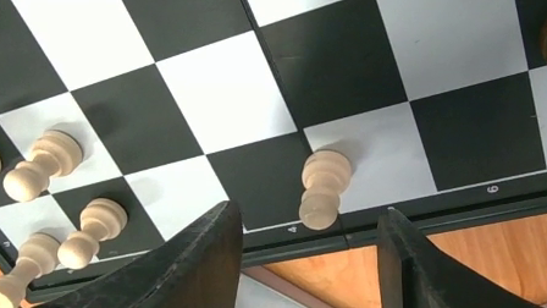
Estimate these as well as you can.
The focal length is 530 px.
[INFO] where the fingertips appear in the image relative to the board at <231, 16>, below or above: below
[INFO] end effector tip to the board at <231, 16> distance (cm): 6.3
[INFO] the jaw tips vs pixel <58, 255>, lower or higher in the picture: higher
